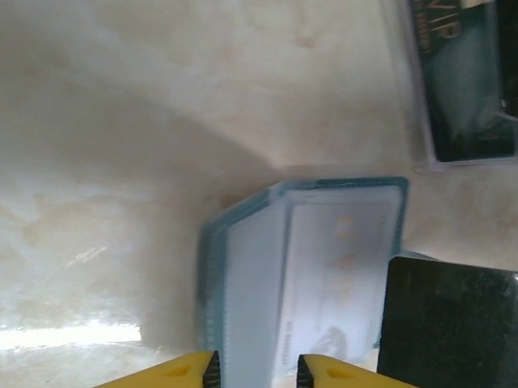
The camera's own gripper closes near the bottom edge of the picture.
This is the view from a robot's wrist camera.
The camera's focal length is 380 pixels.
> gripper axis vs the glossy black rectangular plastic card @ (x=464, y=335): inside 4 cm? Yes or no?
No.
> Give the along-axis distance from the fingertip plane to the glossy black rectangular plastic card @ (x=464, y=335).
~20 mm.
